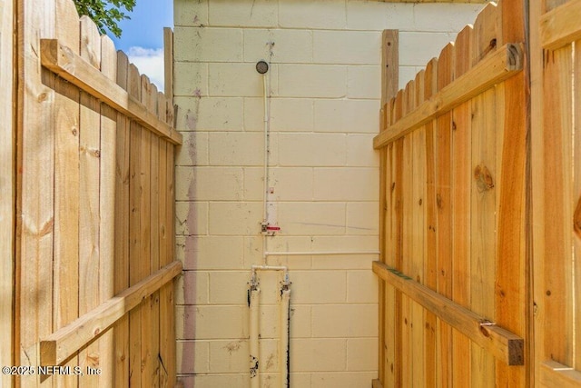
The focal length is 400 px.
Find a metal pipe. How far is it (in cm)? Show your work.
Pixel: (319, 253)
Edges: (263, 253), (379, 252)
Size in the image = sqrt((379 - 263)^2 + (253 - 252)^2) = 116 px
True size ≈ 68.2 cm
Distance = focal length * true size / size in the image = 400 * 68.2 / 116 = 235.2 cm
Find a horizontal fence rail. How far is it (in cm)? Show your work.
Pixel: (458, 316)
Edges: (373, 263), (524, 358)
Size in the image = sqrt((524 - 373)^2 + (358 - 263)^2) = 178 px
True size ≈ 62.2 cm
Distance = focal length * true size / size in the image = 400 * 62.2 / 178 = 139.8 cm
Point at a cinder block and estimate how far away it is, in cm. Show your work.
Pixel: (211, 322)
Edges: (175, 323), (247, 322)
Size in the image = sqrt((247 - 175)^2 + (323 - 322)^2) = 72 px
True size ≈ 42.0 cm
Distance = focal length * true size / size in the image = 400 * 42.0 / 72 = 233.3 cm
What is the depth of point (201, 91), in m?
2.382
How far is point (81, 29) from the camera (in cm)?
137.7
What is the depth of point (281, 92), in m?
2.408
